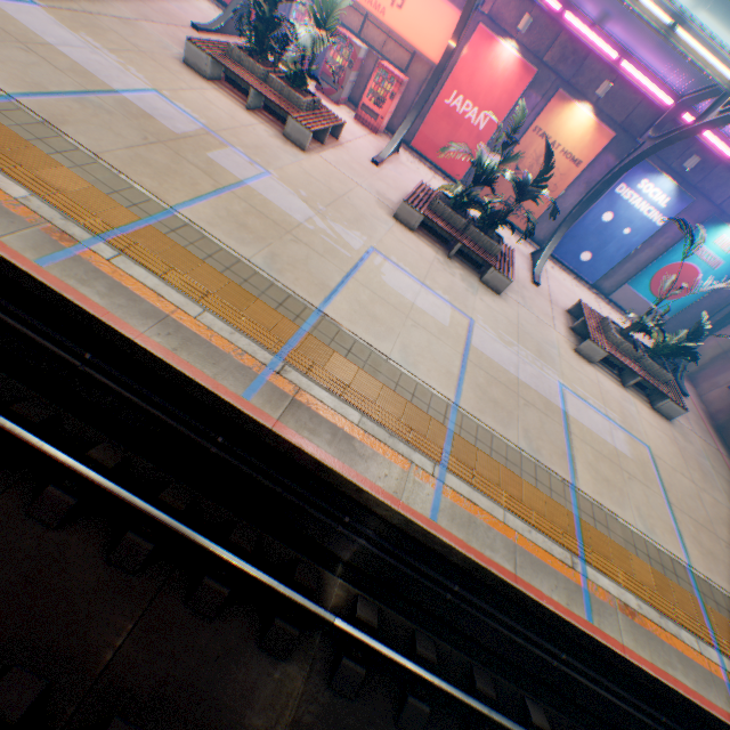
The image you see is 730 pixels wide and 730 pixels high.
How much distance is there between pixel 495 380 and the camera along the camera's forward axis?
7.99m

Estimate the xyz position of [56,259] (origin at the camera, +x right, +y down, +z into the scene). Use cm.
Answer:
(-391, -134, 463)

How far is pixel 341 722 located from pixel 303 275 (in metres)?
6.47

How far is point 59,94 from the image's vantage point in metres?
6.57

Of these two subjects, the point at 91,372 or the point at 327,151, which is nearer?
the point at 91,372

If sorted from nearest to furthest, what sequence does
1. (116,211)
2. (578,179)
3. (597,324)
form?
(116,211) < (597,324) < (578,179)

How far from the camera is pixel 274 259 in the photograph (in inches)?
265

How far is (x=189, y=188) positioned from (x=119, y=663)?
7.04m

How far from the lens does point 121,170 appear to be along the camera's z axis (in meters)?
6.16

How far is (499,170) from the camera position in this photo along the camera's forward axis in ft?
32.2

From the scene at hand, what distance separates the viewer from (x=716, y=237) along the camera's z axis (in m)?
14.0

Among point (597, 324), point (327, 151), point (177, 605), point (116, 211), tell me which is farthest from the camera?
point (597, 324)

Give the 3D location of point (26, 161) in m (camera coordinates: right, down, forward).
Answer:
(-4.93, -2.97, 5.32)

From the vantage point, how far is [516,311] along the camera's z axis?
10.9 meters

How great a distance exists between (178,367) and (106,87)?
7026 millimetres

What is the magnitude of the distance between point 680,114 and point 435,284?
1055 centimetres

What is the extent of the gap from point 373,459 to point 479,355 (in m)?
4.29

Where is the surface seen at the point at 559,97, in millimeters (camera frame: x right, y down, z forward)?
(6968, -9584, 13078)

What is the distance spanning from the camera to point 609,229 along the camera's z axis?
49.1 feet

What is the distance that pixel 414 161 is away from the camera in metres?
15.4

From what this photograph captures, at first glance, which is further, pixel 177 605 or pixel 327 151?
pixel 327 151

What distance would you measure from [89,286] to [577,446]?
9.26 m

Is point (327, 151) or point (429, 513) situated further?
point (327, 151)
